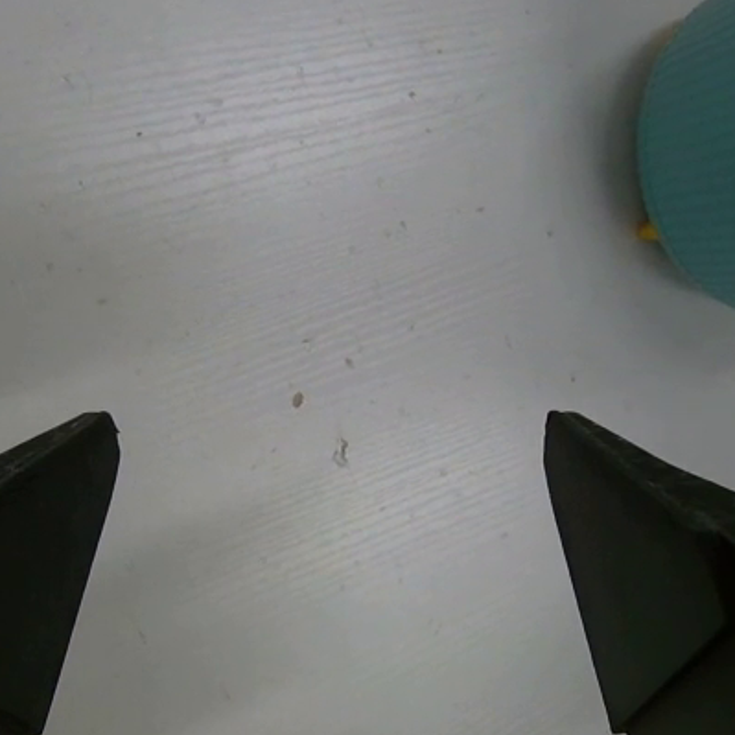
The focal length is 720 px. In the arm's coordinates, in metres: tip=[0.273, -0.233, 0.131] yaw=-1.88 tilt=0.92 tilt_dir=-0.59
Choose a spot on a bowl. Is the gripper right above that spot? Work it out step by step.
Bowl: pixel (734, 137)
Going straight down, the gripper lands at: (227, 388)
Offset right in the image ~ 0.168 m
Offset up in the image ~ 0.087 m
Image right, in the arm's axes = (cos(yaw), sin(yaw)) = (cos(-1.88), sin(-1.88)) = (-0.304, -0.953)
Image up, in the arm's axes = (-sin(yaw), cos(yaw)) = (0.953, -0.304)
Move = offset right * image right + offset up * image up = 0.168 * (-0.304, -0.953) + 0.087 * (0.953, -0.304) = (0.032, -0.187) m
New position = tip + move = (0.273, -0.233) + (0.032, -0.187) = (0.305, -0.420) m
Length of the move = sqrt(0.032**2 + (-0.187)**2) = 0.190 m
Lined up (within 0.02 m)? 0.190 >= 0.02, so no
